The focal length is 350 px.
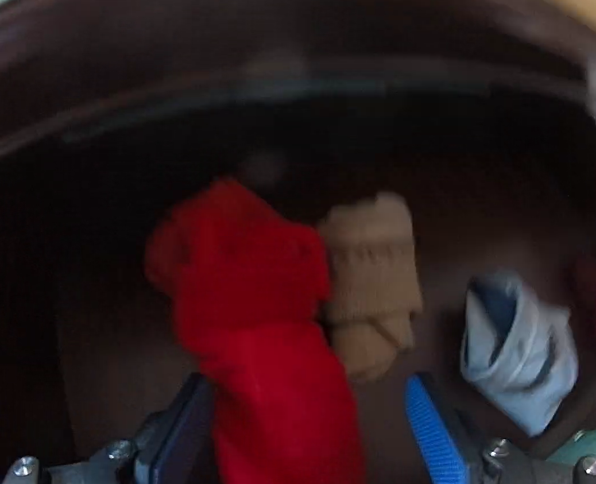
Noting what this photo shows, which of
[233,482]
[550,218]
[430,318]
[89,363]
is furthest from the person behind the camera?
[550,218]

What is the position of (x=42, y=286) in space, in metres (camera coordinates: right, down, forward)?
(-0.143, 0.020, 0.157)

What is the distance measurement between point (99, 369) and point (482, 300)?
21.4 centimetres

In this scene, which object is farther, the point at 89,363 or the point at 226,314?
the point at 89,363

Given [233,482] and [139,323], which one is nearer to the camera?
[233,482]

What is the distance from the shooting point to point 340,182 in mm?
241

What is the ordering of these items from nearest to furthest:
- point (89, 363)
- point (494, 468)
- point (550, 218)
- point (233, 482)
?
point (494, 468), point (233, 482), point (89, 363), point (550, 218)

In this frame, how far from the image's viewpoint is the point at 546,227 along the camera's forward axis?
258 mm

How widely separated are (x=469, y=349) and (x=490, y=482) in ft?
0.393

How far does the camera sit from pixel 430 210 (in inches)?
9.51

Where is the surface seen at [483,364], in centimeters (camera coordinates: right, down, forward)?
(10.0, 6.3, 16.1)

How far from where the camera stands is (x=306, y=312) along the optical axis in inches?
5.44

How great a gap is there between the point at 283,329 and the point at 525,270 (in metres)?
0.209

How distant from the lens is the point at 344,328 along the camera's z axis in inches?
6.51

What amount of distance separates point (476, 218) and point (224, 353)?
0.215m

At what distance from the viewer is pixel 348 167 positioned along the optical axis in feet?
0.821

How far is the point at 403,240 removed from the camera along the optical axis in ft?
0.593

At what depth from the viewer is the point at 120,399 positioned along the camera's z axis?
0.149 m

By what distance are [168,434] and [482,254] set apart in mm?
231

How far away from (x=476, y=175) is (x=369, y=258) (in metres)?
0.167

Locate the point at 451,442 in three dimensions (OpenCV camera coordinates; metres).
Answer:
(0.039, 0.050, 0.072)

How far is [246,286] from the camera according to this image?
128 mm

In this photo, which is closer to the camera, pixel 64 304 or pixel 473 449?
pixel 473 449
